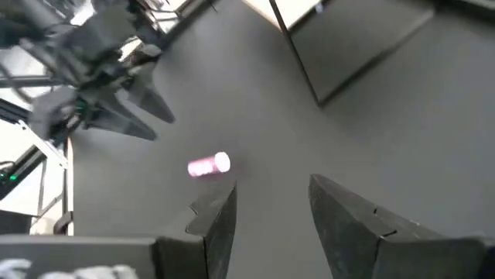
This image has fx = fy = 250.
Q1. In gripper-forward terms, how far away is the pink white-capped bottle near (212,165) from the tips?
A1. 23.4 cm in the pointing direction.

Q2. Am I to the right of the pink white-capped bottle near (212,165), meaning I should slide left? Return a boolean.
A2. true

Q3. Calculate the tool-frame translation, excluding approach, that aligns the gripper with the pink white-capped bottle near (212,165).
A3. Shift 6.4 cm to the left and 10.6 cm down.

